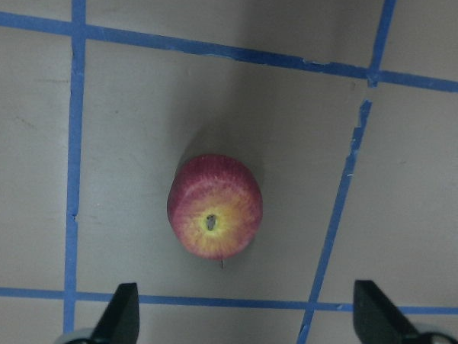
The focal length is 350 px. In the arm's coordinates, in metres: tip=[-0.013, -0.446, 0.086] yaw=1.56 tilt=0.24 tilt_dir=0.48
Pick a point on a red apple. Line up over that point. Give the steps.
Red apple: pixel (215, 197)
Spot straight below the gripper: (218, 201)
Error right in the picture ≈ -0.002 m
Error up in the picture ≈ 0.003 m
Picture right, in the arm's axes = (cos(yaw), sin(yaw)) = (cos(1.56), sin(1.56)) = (0.011, 1.000)
Picture up, in the arm's axes = (-sin(yaw), cos(yaw)) = (-1.000, 0.011)
Move = error right × picture right + error up × picture up = -0.002 × (0.011, 1.000) + 0.003 × (-1.000, 0.011) = (-0.003, -0.002) m
Goal = tip + move = (-0.013, -0.446) + (-0.003, -0.002) = (-0.016, -0.448) m
Distance to move = √((-0.003)² + (-0.002)²) = 0.004 m
Lined up already (within 0.02 m)? 0.004 < 0.02, so yes
